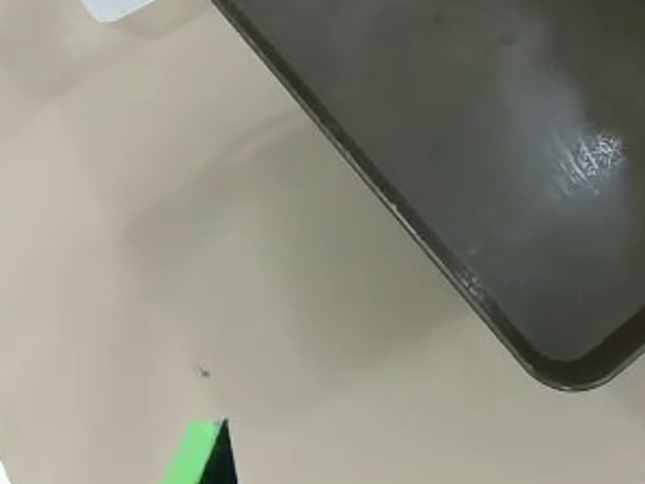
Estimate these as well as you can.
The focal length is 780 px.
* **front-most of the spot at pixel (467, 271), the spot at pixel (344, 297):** The spot at pixel (467, 271).
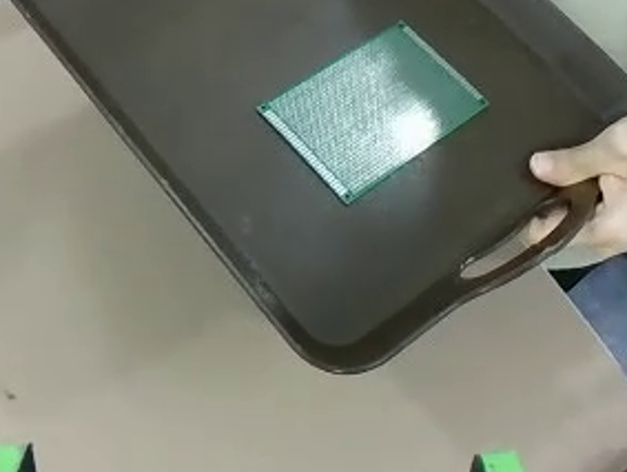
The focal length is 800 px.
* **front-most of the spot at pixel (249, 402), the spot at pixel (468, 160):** The spot at pixel (468, 160).
